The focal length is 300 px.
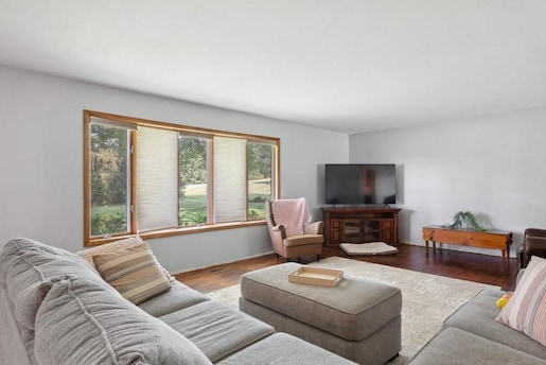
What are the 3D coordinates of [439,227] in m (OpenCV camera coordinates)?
(2.82, 0.76, 4.96)

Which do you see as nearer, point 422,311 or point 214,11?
point 214,11

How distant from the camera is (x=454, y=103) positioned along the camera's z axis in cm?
417

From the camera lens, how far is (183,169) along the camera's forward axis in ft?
14.2

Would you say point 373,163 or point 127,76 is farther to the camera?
point 373,163

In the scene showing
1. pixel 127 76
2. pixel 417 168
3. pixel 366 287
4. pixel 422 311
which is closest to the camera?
pixel 366 287

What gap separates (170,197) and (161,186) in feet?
0.65

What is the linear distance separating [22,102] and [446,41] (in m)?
3.84

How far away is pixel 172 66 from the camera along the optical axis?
2.95 meters

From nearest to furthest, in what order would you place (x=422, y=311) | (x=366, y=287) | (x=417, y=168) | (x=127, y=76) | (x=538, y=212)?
(x=366, y=287), (x=422, y=311), (x=127, y=76), (x=538, y=212), (x=417, y=168)

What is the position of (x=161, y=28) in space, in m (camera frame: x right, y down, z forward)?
(-0.79, -1.10, 2.26)

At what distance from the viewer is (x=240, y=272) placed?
4072mm

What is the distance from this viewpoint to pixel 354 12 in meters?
2.02

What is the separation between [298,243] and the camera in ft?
14.4

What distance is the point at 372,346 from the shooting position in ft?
5.80

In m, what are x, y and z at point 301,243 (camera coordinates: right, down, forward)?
(0.43, 0.90, 4.40)

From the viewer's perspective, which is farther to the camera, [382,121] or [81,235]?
[382,121]

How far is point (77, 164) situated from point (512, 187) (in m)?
6.02

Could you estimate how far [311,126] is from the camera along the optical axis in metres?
5.93

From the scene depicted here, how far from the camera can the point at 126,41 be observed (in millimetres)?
2463

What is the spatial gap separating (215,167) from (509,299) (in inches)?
150

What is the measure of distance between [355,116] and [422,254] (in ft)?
8.43

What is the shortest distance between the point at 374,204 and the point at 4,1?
18.6 ft
